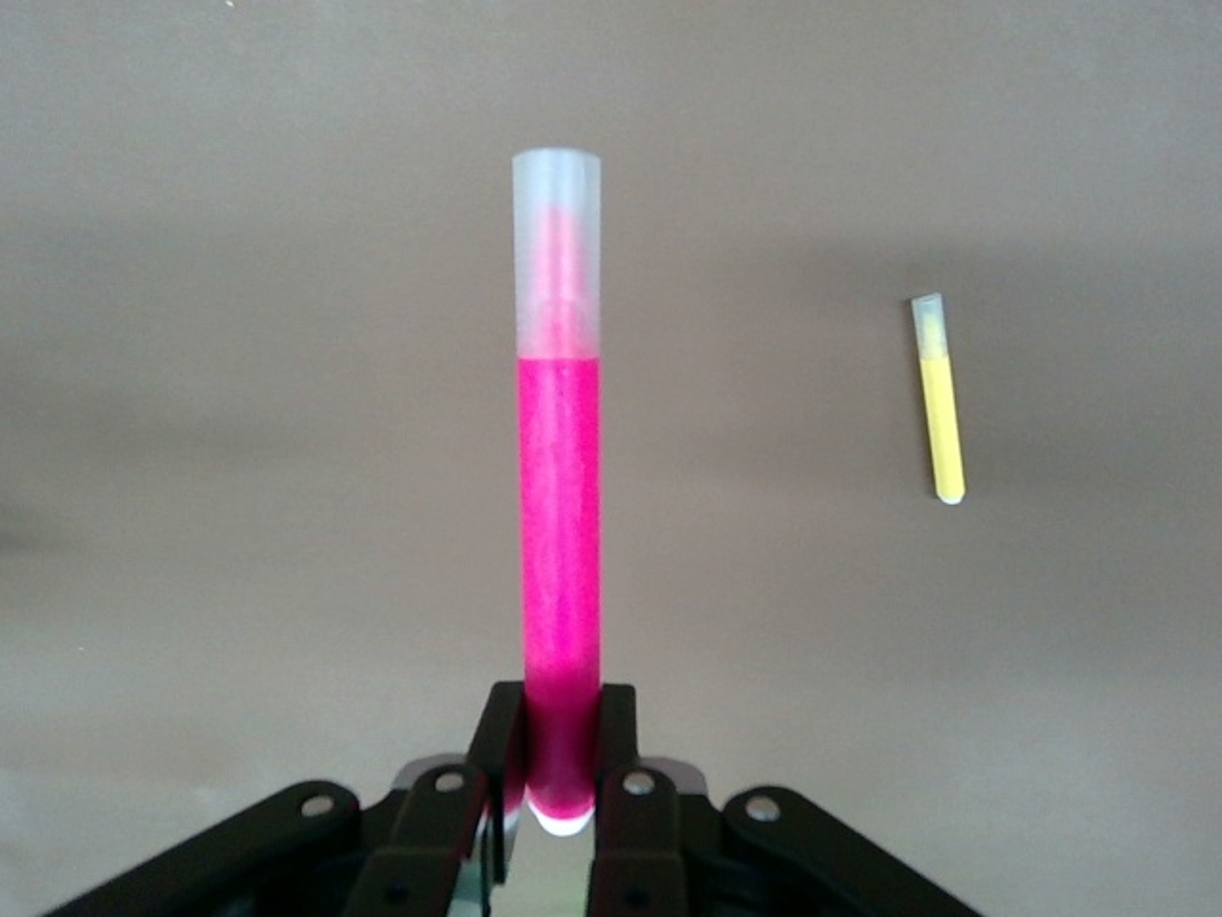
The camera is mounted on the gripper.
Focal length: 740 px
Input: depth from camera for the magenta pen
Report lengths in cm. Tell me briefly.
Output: Estimated at 13.2 centimeters.
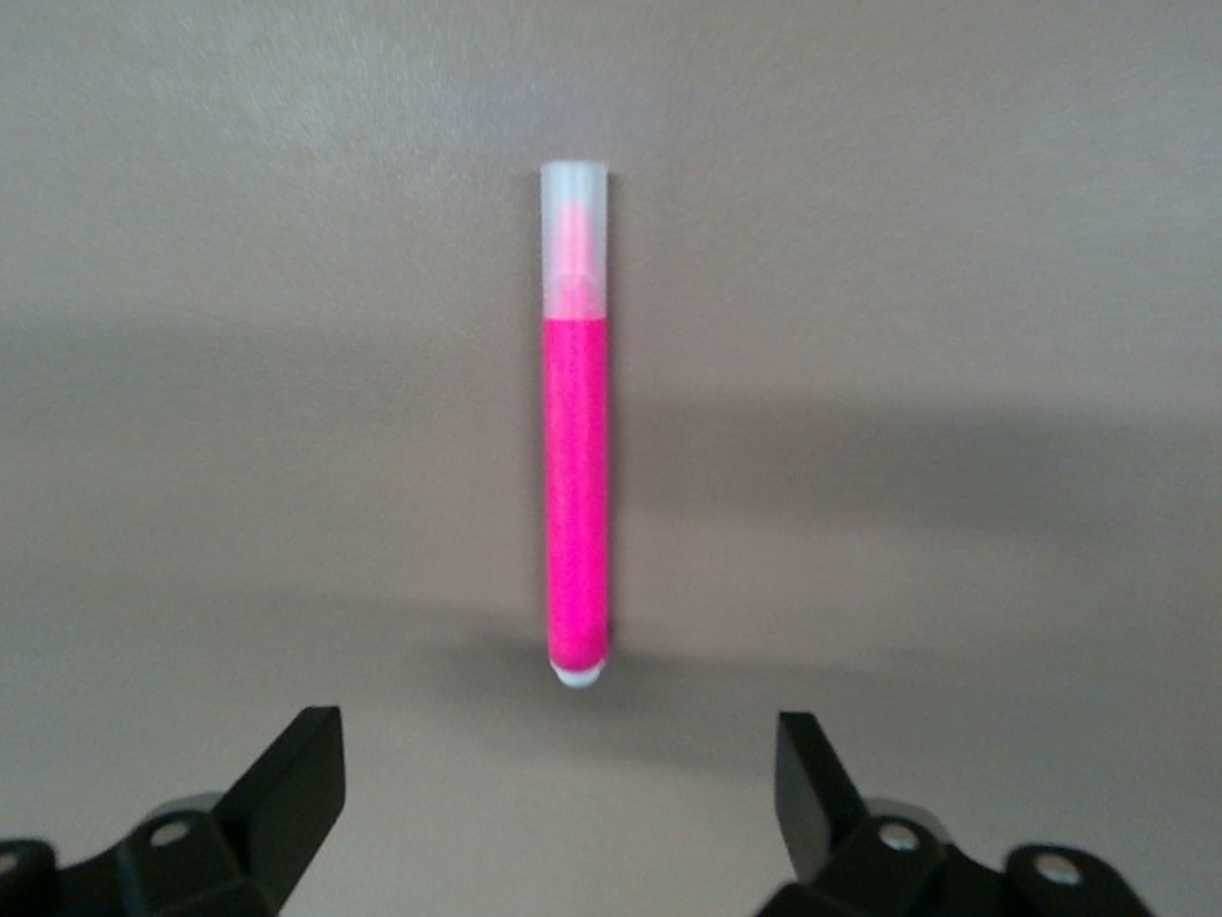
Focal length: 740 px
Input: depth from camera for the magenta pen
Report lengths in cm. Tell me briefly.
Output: Estimated at 17.7 centimeters.
